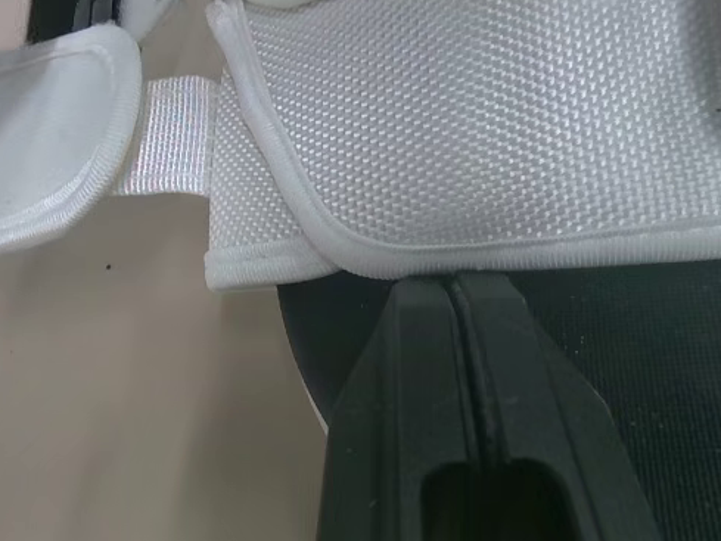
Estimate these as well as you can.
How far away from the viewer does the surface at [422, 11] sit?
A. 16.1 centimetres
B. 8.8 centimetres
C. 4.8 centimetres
B
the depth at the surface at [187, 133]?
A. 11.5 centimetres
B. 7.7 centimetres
A
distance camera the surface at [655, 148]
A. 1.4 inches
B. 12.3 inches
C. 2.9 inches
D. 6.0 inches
C
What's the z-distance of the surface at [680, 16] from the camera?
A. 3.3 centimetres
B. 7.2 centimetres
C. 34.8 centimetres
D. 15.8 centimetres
B
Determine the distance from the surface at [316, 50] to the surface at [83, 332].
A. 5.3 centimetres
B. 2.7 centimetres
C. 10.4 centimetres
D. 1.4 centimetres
C
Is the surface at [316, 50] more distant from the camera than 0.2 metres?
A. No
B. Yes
A
